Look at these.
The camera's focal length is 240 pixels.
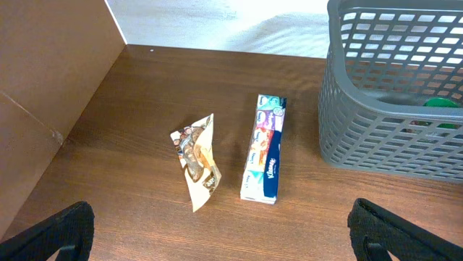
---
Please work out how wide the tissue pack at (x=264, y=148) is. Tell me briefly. Roughly 6.7 centimeters.
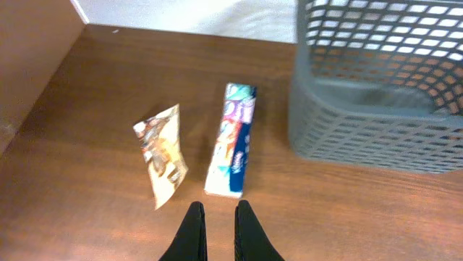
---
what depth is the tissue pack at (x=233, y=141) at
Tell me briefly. Estimated at 50.3 centimeters.
